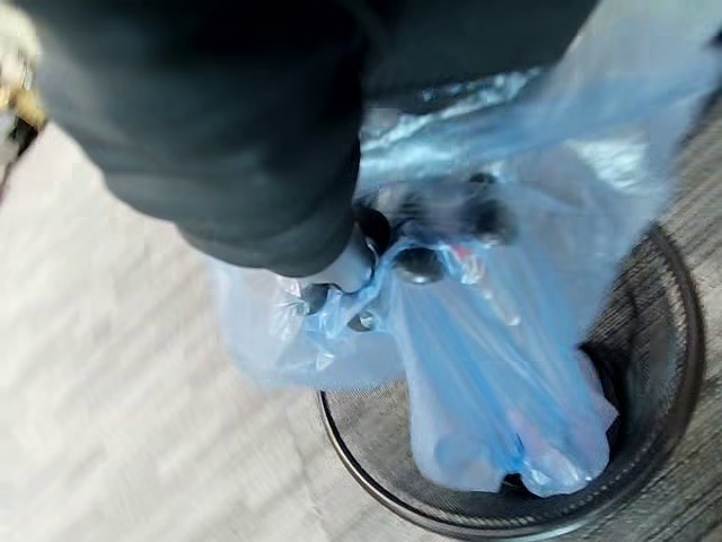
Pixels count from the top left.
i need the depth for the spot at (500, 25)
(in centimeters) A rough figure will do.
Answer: ~5cm
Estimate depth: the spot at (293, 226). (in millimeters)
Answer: ~67mm
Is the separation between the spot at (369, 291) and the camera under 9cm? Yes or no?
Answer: No
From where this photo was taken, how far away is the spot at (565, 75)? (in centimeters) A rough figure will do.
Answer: ~14cm
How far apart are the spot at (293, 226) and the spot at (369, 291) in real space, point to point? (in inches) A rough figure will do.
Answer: ~2in
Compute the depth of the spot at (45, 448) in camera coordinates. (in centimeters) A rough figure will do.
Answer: ~85cm
